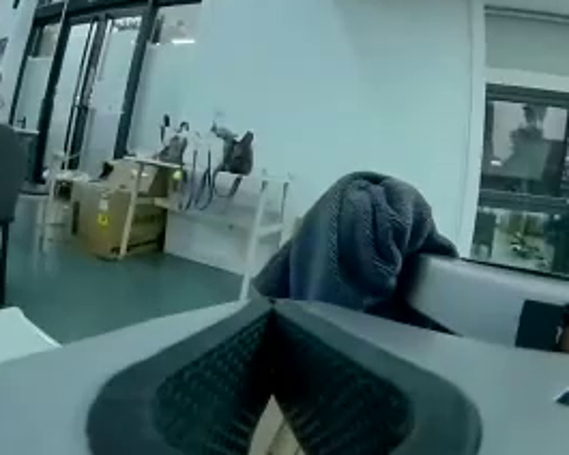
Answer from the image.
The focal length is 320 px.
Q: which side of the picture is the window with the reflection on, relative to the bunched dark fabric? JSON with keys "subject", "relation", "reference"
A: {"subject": "window with the reflection", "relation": "to the right of", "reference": "bunched dark fabric"}
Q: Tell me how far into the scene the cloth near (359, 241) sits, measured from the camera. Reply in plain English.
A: About 13 cm from the camera.
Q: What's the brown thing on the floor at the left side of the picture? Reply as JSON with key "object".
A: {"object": "cardboard box"}
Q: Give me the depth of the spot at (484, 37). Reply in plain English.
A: I'd say 192 cm.
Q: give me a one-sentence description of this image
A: A wrist or gripper camera looks over a light tabletop in a room, with dark textured gripper fingers at the bottom, a bunched dark fabric item beyond them, and shelving against a pale wall.
